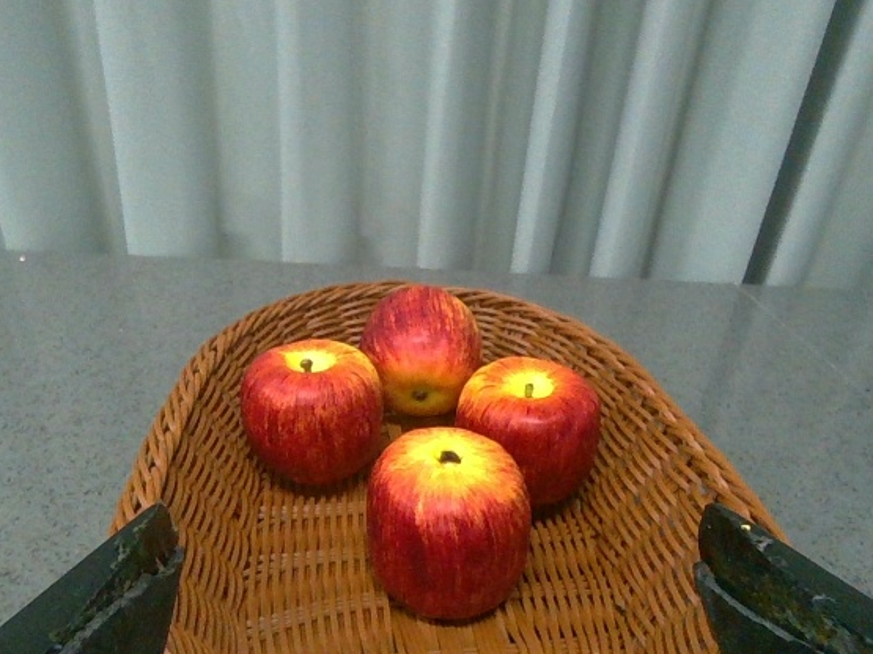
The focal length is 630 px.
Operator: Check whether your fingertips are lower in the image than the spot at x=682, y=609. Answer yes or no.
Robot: No.
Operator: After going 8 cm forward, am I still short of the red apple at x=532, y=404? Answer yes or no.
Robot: yes
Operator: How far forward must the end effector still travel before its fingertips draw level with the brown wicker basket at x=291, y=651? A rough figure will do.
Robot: Around 8 cm to go.
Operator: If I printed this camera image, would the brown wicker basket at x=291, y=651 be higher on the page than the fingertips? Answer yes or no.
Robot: No.
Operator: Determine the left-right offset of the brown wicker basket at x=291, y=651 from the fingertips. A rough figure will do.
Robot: Approximately 4 cm left.
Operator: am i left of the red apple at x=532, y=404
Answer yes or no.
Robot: yes
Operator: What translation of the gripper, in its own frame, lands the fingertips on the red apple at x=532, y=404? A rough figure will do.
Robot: It's 6 cm right, 8 cm down and 16 cm forward.
